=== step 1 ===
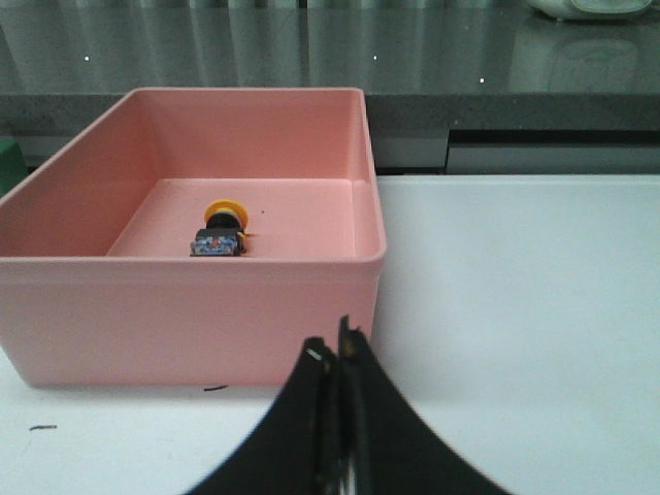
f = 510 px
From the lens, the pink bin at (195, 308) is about 28.4 cm away.
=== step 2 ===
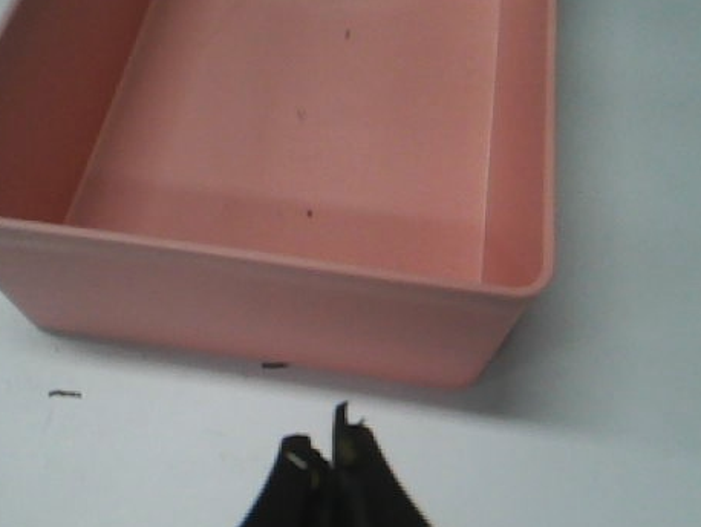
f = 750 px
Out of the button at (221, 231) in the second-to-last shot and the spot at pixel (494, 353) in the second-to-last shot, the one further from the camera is the button at (221, 231) in the second-to-last shot.
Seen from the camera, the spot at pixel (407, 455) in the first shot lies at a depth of 6.9 cm.
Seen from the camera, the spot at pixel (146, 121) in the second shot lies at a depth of 43.0 cm.
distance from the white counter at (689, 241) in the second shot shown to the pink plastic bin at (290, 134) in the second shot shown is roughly 22.1 cm
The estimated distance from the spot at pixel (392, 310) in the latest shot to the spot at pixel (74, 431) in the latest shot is 16.1 cm.
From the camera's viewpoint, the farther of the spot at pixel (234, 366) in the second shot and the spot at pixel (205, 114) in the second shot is the spot at pixel (205, 114) in the second shot.
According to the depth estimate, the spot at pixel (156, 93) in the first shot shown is 52.6 cm from the camera.
